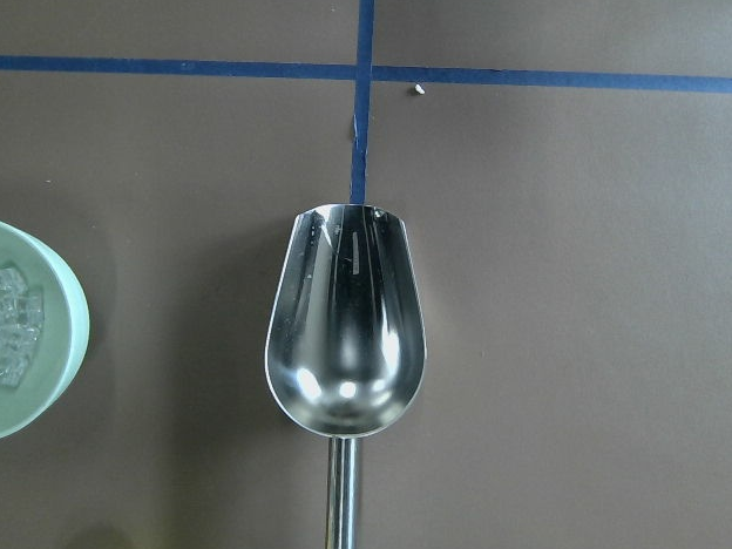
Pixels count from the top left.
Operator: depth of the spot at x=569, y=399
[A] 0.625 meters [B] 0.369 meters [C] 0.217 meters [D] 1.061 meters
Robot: B
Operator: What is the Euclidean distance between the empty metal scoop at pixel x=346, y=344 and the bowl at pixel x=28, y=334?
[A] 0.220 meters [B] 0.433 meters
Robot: A
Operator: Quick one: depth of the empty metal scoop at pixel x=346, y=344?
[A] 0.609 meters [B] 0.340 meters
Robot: B
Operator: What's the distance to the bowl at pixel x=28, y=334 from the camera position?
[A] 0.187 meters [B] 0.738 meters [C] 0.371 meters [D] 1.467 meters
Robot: C
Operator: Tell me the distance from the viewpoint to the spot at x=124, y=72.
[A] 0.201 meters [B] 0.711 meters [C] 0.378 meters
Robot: C
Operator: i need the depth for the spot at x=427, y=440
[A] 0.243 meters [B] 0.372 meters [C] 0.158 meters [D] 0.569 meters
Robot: B
